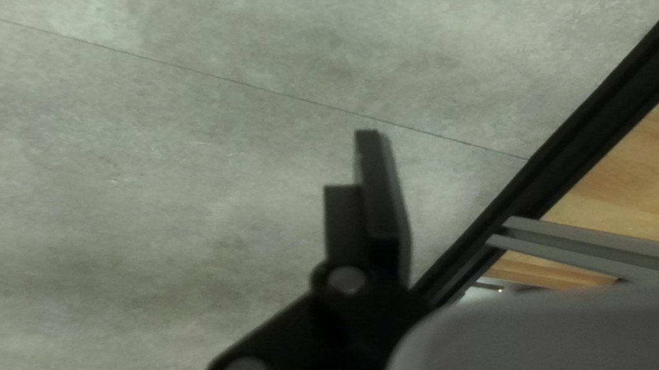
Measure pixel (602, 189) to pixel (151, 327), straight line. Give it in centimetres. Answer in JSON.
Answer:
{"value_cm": 31.2}
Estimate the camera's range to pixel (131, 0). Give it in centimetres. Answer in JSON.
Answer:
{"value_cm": 27.4}
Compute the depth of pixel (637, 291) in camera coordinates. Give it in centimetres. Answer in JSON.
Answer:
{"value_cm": 8.3}
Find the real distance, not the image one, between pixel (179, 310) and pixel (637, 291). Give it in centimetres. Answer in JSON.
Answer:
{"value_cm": 40.4}
